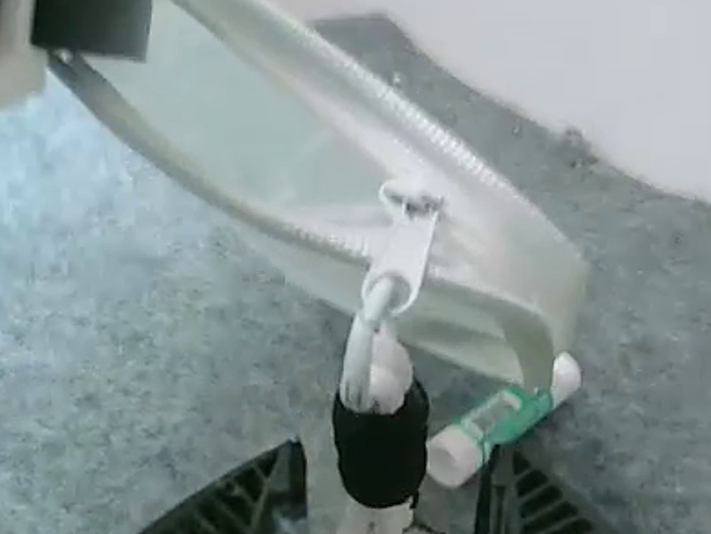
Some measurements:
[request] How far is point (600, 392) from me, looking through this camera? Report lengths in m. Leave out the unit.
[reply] 0.340
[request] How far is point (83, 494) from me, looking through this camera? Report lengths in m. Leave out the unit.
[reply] 0.280
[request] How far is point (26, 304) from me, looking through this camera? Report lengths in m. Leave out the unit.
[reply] 0.351
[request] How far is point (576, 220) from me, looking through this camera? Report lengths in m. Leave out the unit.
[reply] 0.444
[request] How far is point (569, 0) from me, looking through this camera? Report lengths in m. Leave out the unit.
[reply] 0.478
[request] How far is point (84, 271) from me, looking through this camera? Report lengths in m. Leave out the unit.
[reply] 0.371
